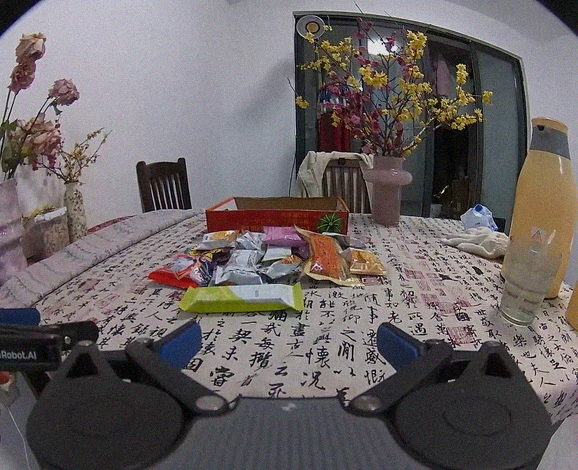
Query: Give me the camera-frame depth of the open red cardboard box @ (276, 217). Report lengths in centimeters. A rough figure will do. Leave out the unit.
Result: 59
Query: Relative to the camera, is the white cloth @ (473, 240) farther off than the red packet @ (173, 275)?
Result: yes
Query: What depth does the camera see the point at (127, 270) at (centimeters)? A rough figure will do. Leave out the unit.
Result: 45
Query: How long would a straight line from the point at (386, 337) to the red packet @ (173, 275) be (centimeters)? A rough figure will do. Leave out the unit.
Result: 35
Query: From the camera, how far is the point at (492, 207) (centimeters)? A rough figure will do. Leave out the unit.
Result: 203
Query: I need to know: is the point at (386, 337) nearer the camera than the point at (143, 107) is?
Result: yes
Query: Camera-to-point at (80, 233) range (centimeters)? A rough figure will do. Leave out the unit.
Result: 62
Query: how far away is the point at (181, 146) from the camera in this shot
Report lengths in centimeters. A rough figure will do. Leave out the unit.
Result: 139
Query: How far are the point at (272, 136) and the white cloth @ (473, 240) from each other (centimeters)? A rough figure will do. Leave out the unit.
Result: 186
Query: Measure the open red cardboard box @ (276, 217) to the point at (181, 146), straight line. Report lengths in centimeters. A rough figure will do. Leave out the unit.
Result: 116
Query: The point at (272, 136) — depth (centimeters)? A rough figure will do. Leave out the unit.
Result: 201
